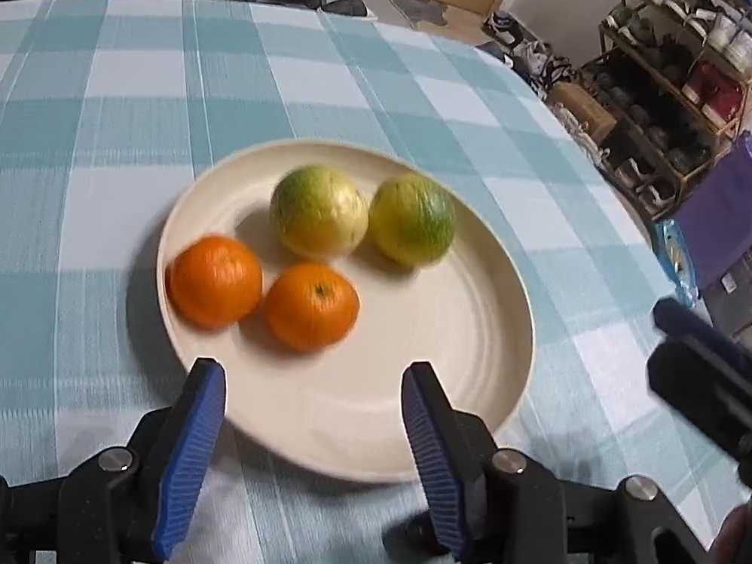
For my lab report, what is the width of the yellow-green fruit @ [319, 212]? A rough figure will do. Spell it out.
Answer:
five centimetres
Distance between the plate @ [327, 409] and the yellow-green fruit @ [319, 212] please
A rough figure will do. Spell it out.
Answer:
nine centimetres
